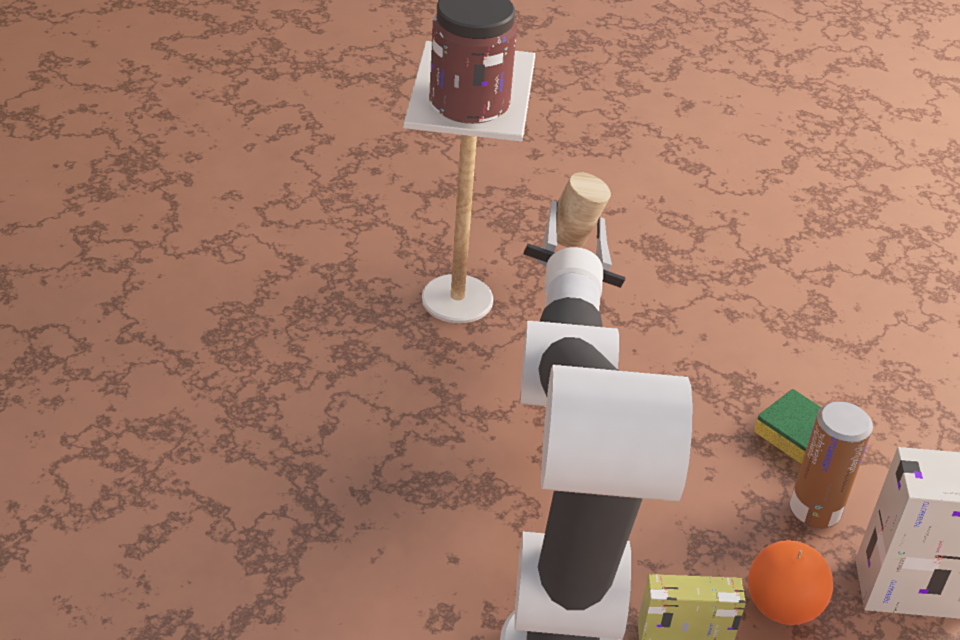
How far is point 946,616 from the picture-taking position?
1339 mm

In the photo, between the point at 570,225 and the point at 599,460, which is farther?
the point at 570,225

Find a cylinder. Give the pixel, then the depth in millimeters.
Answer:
(580, 208), 1571 millimeters

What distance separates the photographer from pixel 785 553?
51.04 inches

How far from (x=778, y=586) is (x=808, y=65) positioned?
3.432ft

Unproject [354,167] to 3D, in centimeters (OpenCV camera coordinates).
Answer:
(-16.3, -19.8, 182.8)

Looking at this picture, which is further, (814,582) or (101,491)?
(101,491)

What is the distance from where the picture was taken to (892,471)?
4.232 feet

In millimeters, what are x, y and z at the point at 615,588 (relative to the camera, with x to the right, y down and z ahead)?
(111, 220, 1155)

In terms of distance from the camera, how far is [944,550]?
127.7 cm

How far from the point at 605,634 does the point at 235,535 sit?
39.2cm

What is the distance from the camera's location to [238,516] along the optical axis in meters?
1.379

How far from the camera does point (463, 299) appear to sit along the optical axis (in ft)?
5.355

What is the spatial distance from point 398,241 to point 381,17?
1.779 ft

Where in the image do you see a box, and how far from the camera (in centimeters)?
(690, 608), 125.5 centimeters

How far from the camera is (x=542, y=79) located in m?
2.018

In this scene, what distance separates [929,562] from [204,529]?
682 millimetres

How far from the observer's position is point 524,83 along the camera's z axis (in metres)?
1.459

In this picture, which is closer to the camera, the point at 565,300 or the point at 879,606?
the point at 879,606
